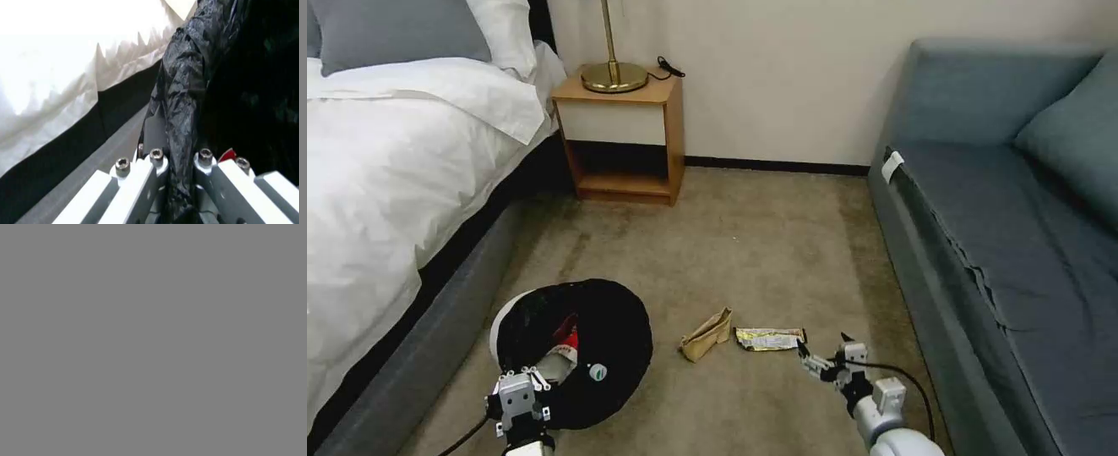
Check whether the distance from the camera to the spot at pixel 278,41 exceeds 8.4 centimeters. Return a boolean.
True
Check whether the distance from the camera to the black liner near 182,104 exceeds 26 centimeters. Return a boolean.
False
Check whether the distance from the camera to the spot at pixel 10,52 exceeds 64 centimeters. Return a boolean.
False
Check whether the distance from the camera to the spot at pixel 14,195 exceeds 10 centimeters. Return a boolean.
True
Check whether the distance from the camera to the spot at pixel 198,28 exceeds 20 centimeters. Return a boolean.
False
Check whether the distance from the camera to the spot at pixel 294,74 exceeds 7 centimeters. Return a boolean.
True
What's the camera depth reading for the spot at pixel 101,107 in centimeters?
51.9
the spot at pixel 135,22 further than 100 centimeters from cam
Return a boolean.
False
